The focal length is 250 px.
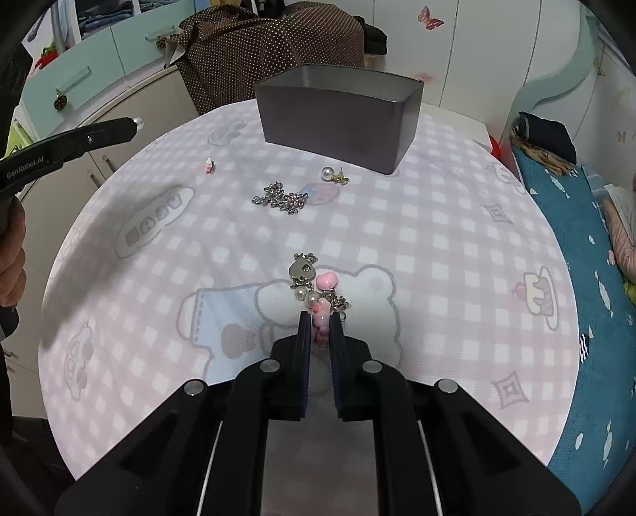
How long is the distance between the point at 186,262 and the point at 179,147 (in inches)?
8.02

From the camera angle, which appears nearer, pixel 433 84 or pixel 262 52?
pixel 262 52

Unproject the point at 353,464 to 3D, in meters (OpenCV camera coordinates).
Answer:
(0.018, 0.101, 0.088)

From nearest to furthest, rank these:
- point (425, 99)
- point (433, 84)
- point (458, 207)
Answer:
1. point (458, 207)
2. point (433, 84)
3. point (425, 99)

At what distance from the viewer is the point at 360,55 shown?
68.8cm

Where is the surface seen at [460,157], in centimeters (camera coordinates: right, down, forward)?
(15.3, -10.9, 21.4)

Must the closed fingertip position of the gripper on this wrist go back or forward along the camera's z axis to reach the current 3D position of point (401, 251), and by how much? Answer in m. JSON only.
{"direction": "forward", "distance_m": 0.026}

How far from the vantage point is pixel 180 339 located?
129mm

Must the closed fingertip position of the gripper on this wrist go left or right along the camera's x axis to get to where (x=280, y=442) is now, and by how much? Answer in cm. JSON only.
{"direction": "left", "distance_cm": 2.0}

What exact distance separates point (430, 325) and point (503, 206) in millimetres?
144

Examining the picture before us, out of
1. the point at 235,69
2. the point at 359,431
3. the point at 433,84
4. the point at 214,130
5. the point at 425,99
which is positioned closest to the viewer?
the point at 359,431

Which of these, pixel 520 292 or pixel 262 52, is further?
pixel 262 52

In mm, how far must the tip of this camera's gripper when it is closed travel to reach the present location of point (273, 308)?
30

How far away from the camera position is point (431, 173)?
19.8cm

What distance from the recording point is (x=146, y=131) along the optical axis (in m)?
0.605

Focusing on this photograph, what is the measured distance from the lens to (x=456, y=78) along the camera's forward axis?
2.675 feet

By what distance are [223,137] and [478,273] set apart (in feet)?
0.989

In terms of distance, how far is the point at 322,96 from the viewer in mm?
165

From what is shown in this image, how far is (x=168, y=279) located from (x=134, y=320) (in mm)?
42

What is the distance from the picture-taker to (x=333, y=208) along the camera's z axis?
17.9 centimetres

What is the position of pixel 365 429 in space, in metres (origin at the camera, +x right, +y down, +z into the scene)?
(0.024, 0.085, 0.099)

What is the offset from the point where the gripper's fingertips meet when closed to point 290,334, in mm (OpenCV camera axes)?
(-16, 5, 1)

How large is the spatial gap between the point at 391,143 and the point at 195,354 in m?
0.202

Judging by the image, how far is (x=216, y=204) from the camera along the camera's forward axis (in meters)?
0.191

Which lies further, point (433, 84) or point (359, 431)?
point (433, 84)

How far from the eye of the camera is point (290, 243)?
0.163m

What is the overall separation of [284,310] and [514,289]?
0.517ft
